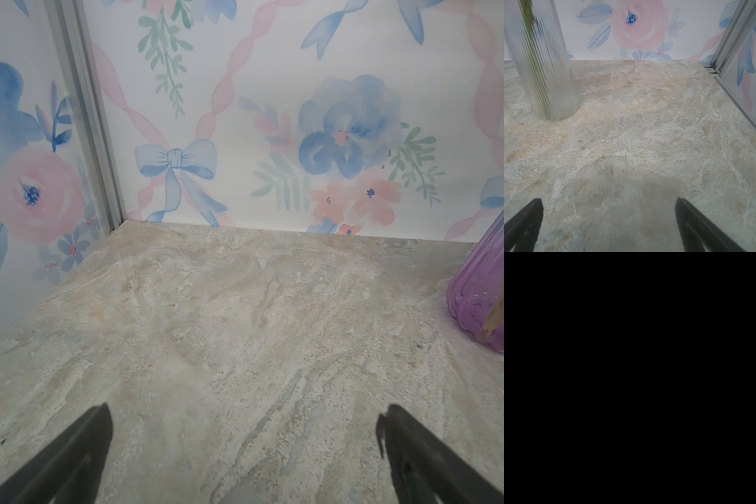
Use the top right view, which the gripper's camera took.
Operator: Tell me the distance from the camera to the surface at (612, 9).
Robot: roughly 0.338 m
Operator: How far back from the lens is the surface at (626, 196)?
Robot: roughly 0.172 m
Operator: what is distance between the surface at (626, 196) and the surface at (682, 148)
Robot: roughly 0.110 m
Operator: distance camera the surface at (586, 14)
Robot: roughly 0.336 m
Operator: Quick one: depth of the surface at (589, 203)?
Robot: roughly 0.161 m
Operator: Depth ordering question: the surface at (643, 35) in front of the surface at (635, 203) relative to the camera?
Robot: no
Operator: So how far away from us is the surface at (682, 148) in this picture?
Robot: roughly 0.227 m
Operator: How long would a straight line from the surface at (586, 14) to the surface at (612, 9) be?
Robot: roughly 0.065 m
